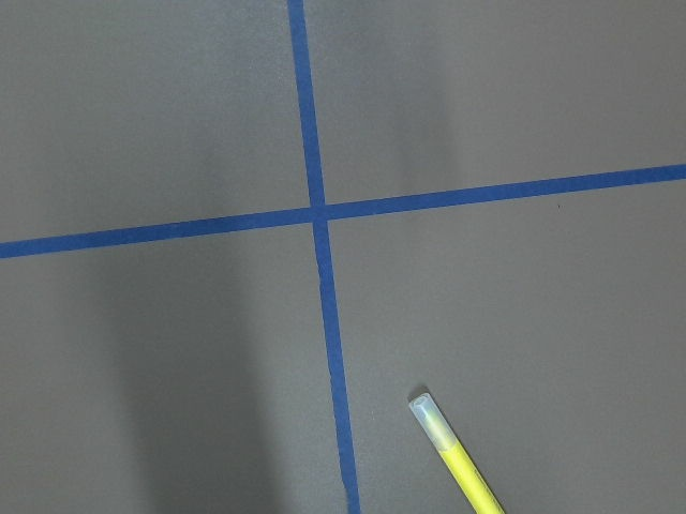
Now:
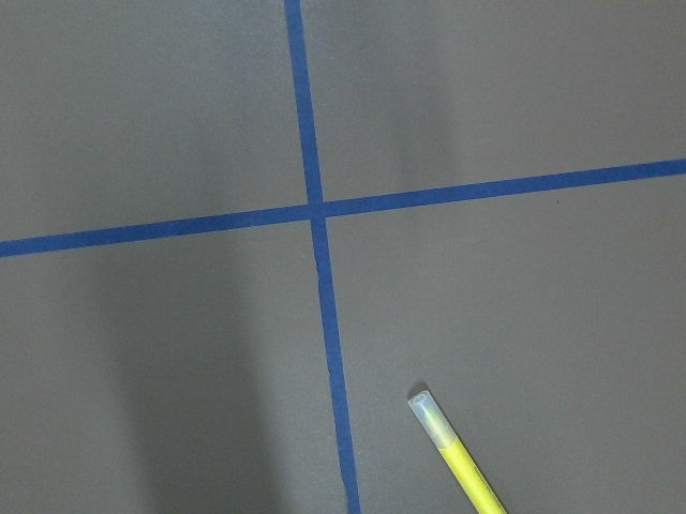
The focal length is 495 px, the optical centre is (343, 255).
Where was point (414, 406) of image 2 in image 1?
[414, 408]
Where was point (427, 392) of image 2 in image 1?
[427, 395]
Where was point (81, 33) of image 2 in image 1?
[86, 36]
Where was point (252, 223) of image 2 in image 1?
[254, 225]
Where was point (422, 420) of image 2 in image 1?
[423, 422]
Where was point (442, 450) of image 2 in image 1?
[442, 452]
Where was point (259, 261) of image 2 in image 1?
[262, 264]
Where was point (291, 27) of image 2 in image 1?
[294, 31]
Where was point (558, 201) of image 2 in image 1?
[559, 206]
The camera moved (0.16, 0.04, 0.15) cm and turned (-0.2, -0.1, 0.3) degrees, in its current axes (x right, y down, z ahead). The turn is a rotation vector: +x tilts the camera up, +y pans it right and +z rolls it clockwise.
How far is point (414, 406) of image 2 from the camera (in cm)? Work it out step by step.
Match in image 1: (414, 408)
Lens distortion: small
With the camera's turn undone = (414, 408) rotated by (0.2, 0.1, -0.3) degrees = (416, 406)
Shift in x = 416 − 414 = 2 px, too small to triangulate
Estimated depth ≈ 32.3 cm
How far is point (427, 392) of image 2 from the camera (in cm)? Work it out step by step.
Match in image 1: (427, 395)
Lens distortion: small
With the camera's turn undone = (427, 395) rotated by (0.2, 0.1, -0.3) degrees = (429, 393)
Shift in x = 429 − 427 = 2 px, too small to triangulate
Estimated depth ≈ 32.6 cm
